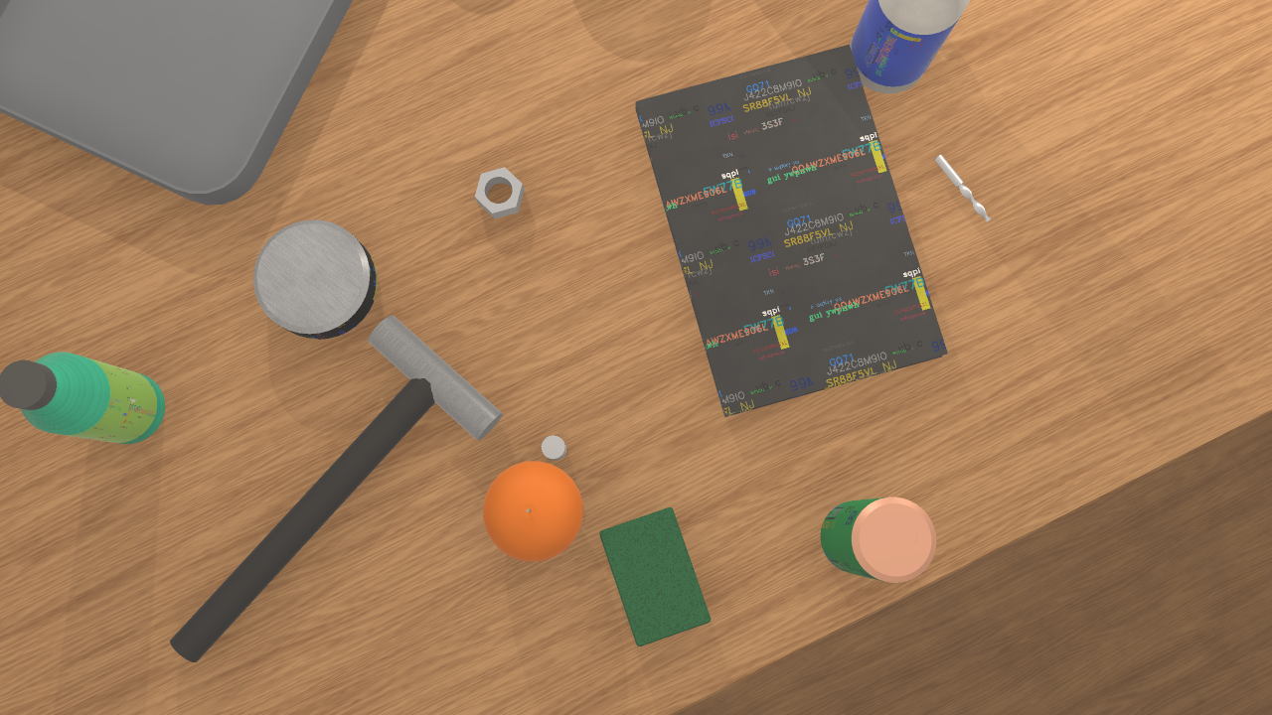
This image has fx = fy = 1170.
distance camera to the sponge seen at (x=655, y=576): 32.7 inches
the point at (x=1135, y=667) rearward offset from the hammer seen at (x=343, y=477): 27.8 inches
camera-to-nut seen at (x=489, y=183) distance: 34.9 inches
